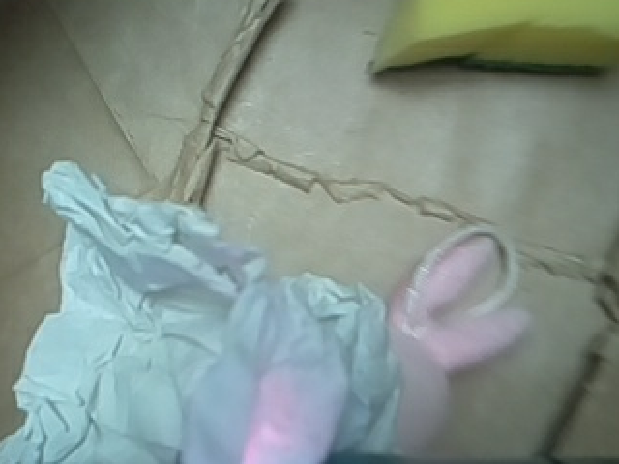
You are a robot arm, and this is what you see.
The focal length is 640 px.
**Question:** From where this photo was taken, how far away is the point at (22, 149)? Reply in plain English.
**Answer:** The distance between the lens and the point at (22, 149) is 15.7 centimeters.

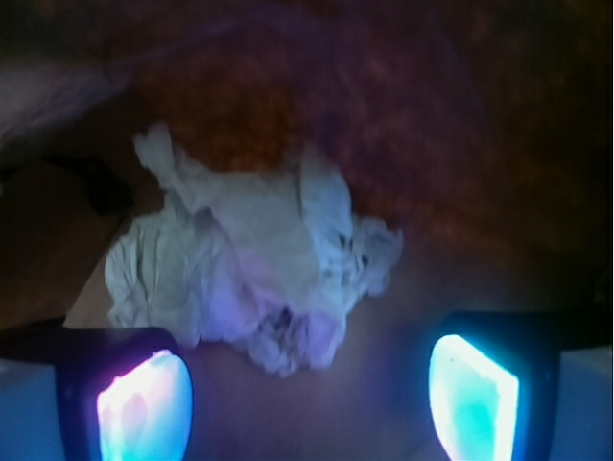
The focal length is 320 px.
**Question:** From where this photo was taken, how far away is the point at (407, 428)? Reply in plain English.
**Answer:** The distance between the lens and the point at (407, 428) is 7.3 centimeters.

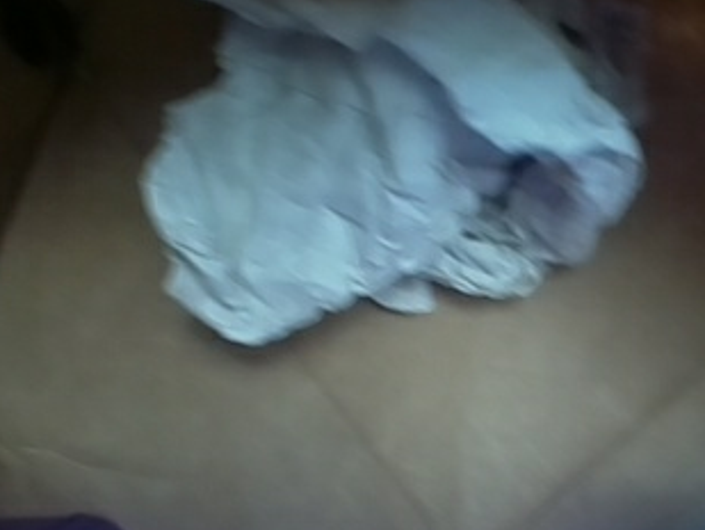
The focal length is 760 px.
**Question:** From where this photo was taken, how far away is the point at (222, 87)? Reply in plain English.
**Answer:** The distance between the lens and the point at (222, 87) is 9.4 centimeters.

